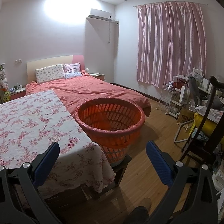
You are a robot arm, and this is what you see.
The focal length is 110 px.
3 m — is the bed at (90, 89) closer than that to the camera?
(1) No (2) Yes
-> 2
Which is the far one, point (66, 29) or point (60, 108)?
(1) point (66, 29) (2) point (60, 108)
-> 1
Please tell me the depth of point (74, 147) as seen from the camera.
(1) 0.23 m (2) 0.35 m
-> 1
